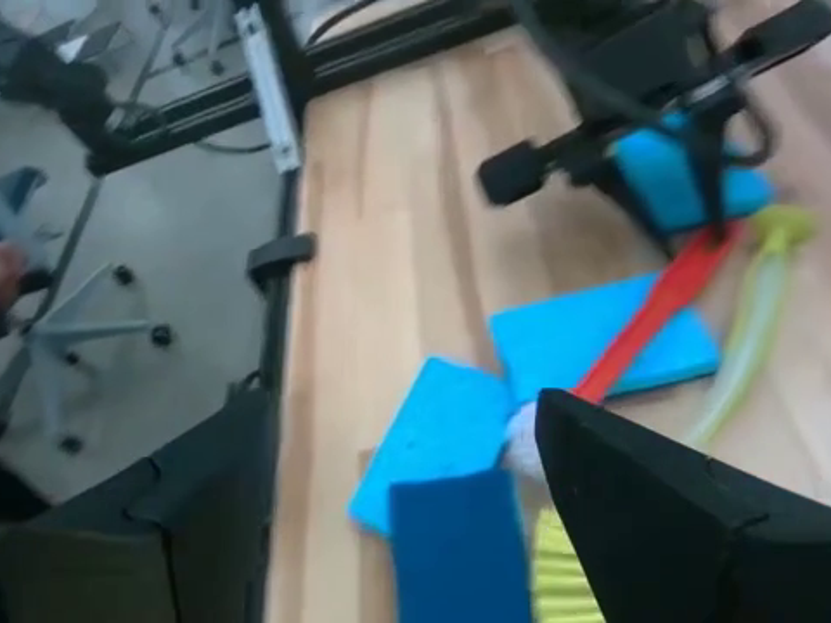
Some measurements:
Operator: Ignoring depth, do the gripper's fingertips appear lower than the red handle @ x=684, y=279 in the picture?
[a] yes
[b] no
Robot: [a] yes
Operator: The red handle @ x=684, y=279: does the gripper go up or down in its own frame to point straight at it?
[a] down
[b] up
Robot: [a] down
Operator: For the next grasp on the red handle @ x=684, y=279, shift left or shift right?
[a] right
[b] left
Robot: [a] right
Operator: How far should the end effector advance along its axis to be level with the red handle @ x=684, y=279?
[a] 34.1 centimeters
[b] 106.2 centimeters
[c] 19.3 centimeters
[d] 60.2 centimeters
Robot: [c] 19.3 centimeters
